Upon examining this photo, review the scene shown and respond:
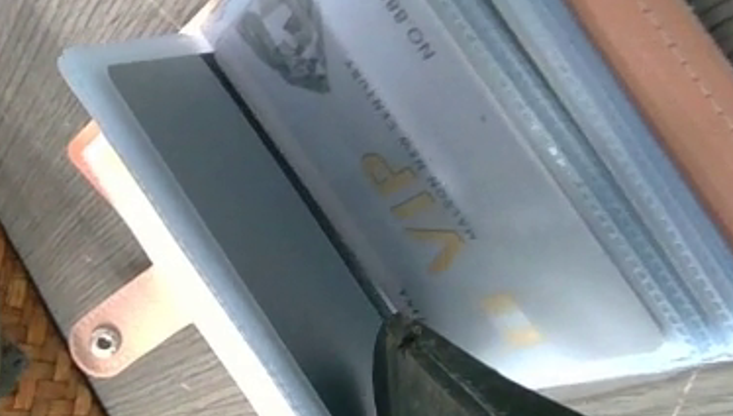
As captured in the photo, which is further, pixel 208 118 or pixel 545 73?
pixel 208 118

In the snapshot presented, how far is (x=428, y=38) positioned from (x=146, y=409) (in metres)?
0.232

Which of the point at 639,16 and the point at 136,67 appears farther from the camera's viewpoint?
the point at 136,67

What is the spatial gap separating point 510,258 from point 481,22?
0.135 feet

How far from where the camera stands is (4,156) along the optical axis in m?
0.283

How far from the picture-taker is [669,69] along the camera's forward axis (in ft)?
0.422

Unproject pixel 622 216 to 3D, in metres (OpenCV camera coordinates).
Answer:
(0.037, 0.001, 0.134)

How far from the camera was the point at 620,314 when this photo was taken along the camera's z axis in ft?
0.464

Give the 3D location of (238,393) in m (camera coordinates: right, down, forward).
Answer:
(-0.041, 0.059, 0.269)

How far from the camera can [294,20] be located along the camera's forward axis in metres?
0.152

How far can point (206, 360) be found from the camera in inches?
10.61

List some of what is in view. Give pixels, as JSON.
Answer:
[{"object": "lifted clear sleeve", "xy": [242, 228]}]

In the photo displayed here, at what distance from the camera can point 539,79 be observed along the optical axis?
0.433ft

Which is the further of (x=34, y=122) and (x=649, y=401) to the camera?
(x=34, y=122)

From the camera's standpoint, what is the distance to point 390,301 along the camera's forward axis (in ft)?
0.574

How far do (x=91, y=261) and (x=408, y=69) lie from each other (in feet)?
0.590

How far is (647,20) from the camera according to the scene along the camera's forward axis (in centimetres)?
12.7

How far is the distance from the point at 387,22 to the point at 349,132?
2.5cm
